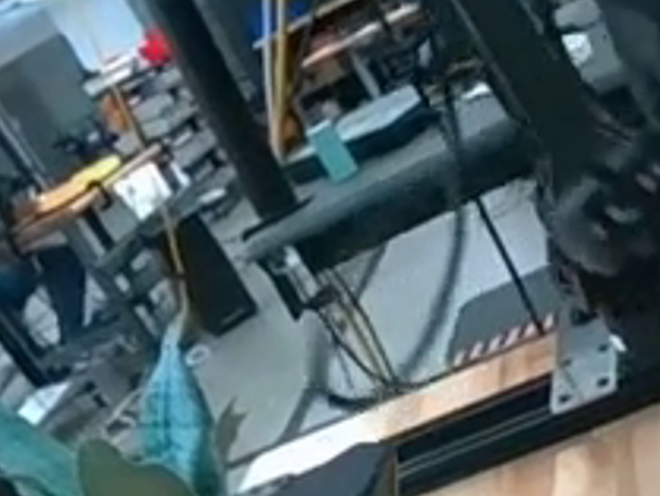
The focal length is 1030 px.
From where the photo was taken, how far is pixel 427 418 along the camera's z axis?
0.812 meters

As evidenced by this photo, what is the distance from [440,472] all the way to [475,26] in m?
0.310

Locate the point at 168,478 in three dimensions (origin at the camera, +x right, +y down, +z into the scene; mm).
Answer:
(-76, 113, 519)

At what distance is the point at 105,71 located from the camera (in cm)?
503.3

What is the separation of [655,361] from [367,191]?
1.483ft

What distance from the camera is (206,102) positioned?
1.078 metres

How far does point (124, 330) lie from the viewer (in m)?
4.479

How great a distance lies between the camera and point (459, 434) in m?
0.749

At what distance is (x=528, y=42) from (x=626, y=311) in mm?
187

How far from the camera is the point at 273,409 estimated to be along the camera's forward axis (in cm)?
355.7

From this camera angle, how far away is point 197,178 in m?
4.896

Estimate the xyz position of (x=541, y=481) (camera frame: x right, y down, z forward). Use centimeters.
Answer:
(13.9, 15.4, 65.4)

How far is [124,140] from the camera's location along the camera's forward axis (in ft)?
16.457

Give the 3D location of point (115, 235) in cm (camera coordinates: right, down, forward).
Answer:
(-88.6, -4.6, 467.8)

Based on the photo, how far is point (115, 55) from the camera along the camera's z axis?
5.008 m

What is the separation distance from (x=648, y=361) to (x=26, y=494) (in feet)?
1.274
